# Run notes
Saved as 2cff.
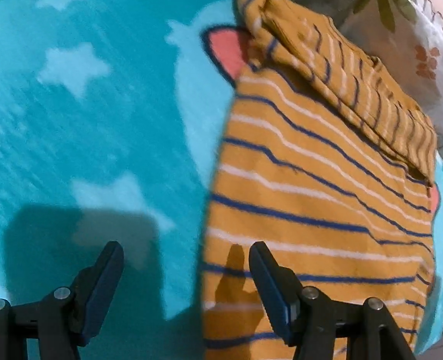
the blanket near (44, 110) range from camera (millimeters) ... 112
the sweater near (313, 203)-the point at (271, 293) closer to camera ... point at (271, 293)
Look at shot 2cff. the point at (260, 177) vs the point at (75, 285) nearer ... point at (75, 285)
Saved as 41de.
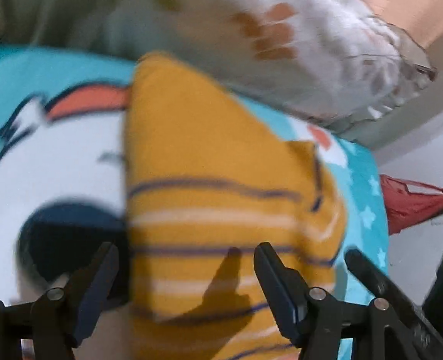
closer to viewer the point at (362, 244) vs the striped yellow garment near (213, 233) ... striped yellow garment near (213, 233)
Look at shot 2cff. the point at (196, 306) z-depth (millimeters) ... 122
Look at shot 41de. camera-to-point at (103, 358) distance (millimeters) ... 121
